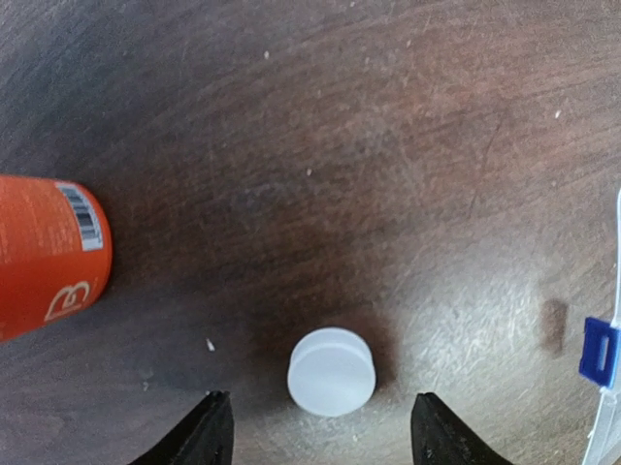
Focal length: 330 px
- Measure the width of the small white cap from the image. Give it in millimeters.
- 28 millimetres
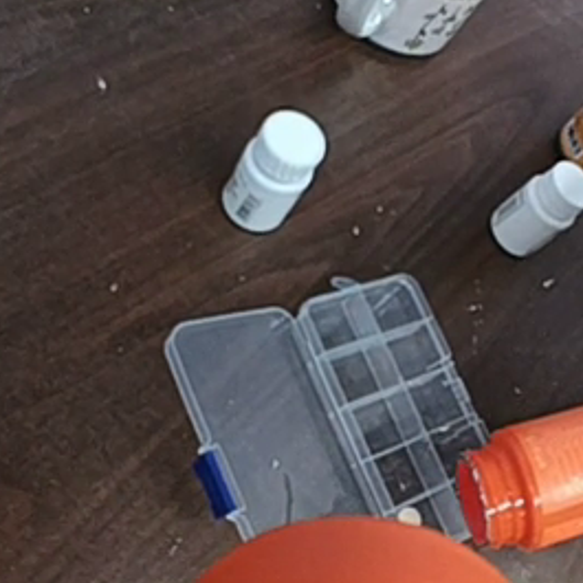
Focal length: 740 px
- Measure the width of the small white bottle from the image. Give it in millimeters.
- 33 millimetres
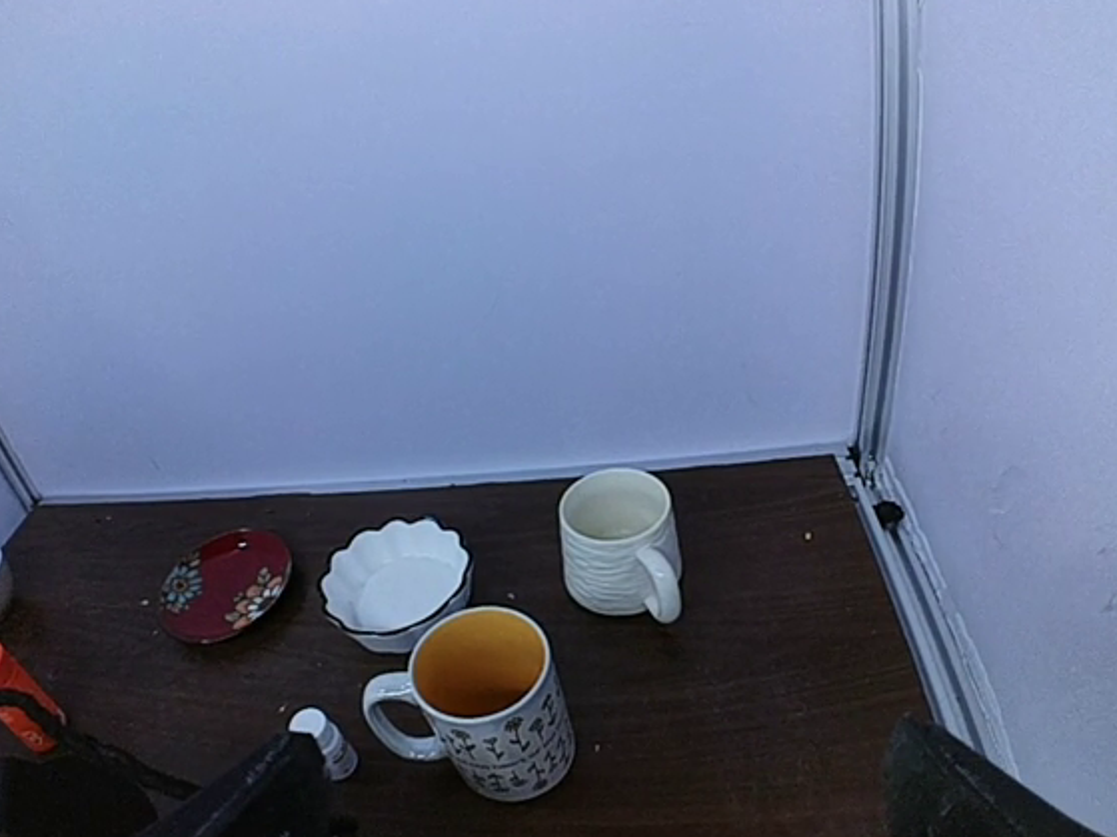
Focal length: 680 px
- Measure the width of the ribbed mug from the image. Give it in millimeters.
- 92 millimetres
